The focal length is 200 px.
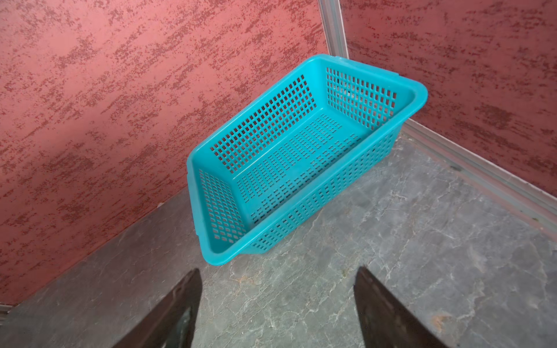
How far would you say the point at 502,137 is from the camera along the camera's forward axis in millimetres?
270

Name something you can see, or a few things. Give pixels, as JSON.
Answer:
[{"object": "basket", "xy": [301, 207]}]

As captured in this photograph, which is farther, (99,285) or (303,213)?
(99,285)

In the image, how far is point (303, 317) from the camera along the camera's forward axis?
0.258m

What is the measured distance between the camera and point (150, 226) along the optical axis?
0.515 m

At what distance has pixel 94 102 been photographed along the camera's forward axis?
0.382 m

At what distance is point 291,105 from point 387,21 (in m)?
0.215

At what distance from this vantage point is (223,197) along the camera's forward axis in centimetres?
39.0

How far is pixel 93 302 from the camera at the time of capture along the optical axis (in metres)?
0.449

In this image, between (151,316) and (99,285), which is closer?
(151,316)

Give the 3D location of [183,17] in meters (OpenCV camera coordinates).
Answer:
(-0.168, -0.262, 0.359)

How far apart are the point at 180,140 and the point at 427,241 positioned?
1.697 ft

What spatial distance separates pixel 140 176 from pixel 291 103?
0.422 meters

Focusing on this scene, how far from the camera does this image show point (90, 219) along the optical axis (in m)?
0.530

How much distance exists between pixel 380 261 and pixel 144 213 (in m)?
0.621

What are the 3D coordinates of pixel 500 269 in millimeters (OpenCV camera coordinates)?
(238, 98, 206)

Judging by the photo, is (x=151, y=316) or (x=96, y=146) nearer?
(x=151, y=316)

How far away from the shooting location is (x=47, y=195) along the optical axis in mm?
453
